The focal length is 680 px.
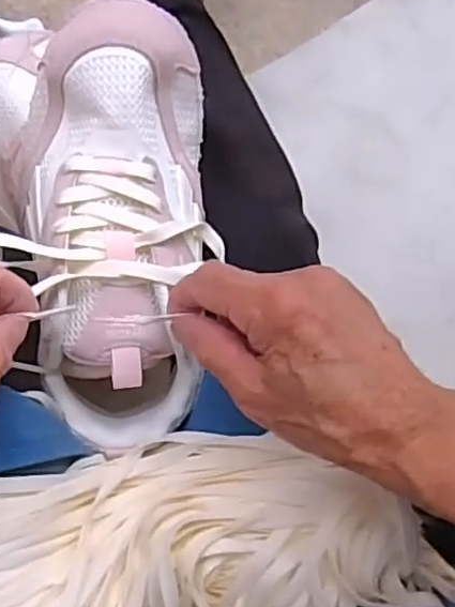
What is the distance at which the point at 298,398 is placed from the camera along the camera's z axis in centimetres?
27.5

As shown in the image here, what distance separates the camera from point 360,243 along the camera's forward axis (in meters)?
0.759

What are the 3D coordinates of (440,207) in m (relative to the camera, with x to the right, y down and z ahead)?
(0.226, -0.103, 0.792)

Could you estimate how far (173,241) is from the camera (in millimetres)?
372

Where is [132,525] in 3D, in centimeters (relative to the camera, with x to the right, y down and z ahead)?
(-5.1, 11.7, 34.8)

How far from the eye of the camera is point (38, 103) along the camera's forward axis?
1.247ft

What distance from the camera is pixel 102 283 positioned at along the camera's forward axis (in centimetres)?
35.0

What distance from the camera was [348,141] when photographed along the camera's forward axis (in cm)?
76.8

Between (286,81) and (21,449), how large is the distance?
0.570 m

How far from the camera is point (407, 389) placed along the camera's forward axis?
281mm

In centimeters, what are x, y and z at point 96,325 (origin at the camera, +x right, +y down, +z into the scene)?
(-7.0, 1.2, 34.9)

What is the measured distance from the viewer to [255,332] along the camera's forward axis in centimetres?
28.4

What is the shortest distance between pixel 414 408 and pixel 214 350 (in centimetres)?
8.6

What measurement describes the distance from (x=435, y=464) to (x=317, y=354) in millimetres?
59

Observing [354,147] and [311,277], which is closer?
[311,277]

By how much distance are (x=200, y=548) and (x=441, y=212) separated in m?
0.563

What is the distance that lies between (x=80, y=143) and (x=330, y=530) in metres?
0.237

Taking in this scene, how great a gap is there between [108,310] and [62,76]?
0.420 feet

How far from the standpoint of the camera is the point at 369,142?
2.528 feet
